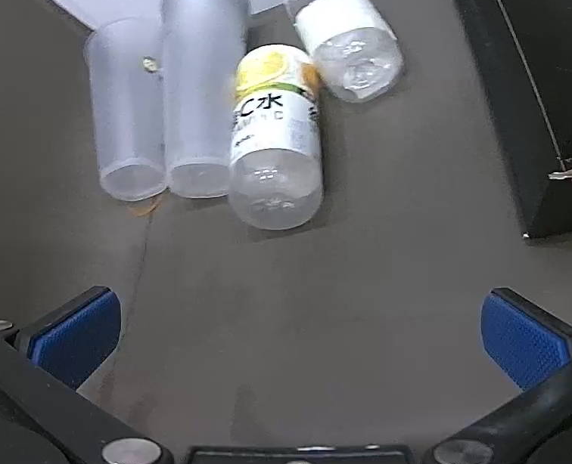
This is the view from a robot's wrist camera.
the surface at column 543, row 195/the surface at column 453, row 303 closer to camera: surface at column 543, row 195
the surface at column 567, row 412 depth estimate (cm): 6.7
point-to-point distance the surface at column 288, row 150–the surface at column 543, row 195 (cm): 15.3
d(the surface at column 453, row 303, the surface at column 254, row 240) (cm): 14.0
